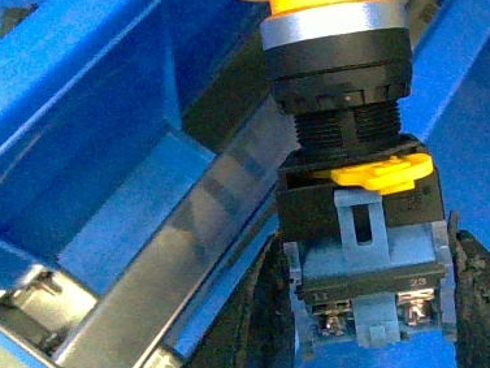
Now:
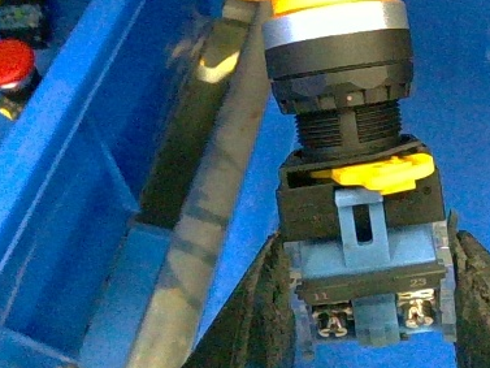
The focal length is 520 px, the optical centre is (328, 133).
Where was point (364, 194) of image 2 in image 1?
moved
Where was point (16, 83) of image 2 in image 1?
out of view
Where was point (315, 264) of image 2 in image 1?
moved
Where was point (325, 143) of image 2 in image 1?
moved
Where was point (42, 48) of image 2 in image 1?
out of view
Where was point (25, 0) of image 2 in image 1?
out of view
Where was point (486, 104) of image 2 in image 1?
out of view
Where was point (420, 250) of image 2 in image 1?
moved
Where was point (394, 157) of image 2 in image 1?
moved
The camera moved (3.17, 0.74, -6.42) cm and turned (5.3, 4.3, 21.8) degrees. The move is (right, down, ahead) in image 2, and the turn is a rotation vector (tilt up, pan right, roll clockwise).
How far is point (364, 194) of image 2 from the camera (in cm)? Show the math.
Same point in image 1: it moved, so can't triangulate
Depth by eye ~ 8.9 cm
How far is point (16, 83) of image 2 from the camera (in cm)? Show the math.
Same point in image 1: out of view, so can't triangulate
Depth by eye ~ 35.5 cm
